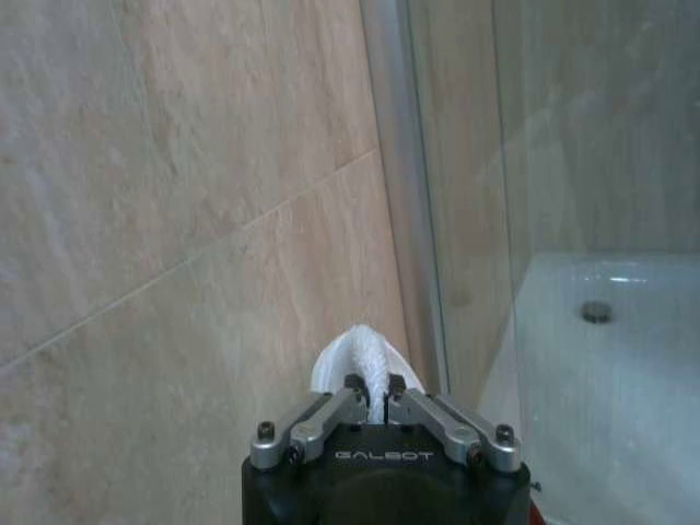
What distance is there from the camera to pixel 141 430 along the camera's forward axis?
7.96 inches

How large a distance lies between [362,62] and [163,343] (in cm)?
26.0

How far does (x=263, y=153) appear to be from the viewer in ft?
0.849

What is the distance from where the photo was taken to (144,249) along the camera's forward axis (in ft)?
0.650

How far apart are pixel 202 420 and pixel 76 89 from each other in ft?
0.515

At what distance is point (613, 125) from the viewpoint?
0.924 metres

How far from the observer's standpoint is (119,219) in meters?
0.187

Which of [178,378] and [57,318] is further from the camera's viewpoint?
[178,378]

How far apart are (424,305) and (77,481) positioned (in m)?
0.333

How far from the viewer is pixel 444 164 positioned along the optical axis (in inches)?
15.31

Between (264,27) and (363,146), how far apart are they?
13.2 cm

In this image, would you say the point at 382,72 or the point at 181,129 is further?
the point at 382,72

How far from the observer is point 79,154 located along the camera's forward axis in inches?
6.77

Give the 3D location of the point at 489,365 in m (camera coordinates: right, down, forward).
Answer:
(0.162, 0.088, 0.428)

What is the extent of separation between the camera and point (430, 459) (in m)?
0.125

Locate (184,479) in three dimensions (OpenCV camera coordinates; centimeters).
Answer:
(-10.8, 10.0, 22.4)

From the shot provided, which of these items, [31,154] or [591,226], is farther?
[591,226]

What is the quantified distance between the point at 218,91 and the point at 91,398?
0.496 ft

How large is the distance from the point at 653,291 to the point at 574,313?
232 mm

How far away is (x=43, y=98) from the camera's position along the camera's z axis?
0.160m

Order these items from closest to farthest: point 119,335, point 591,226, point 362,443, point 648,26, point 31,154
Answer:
1. point 362,443
2. point 31,154
3. point 119,335
4. point 648,26
5. point 591,226

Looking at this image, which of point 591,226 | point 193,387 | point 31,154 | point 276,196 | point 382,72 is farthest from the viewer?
point 591,226

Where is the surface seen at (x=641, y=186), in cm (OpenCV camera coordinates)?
(75.6, -16.3, 93.5)
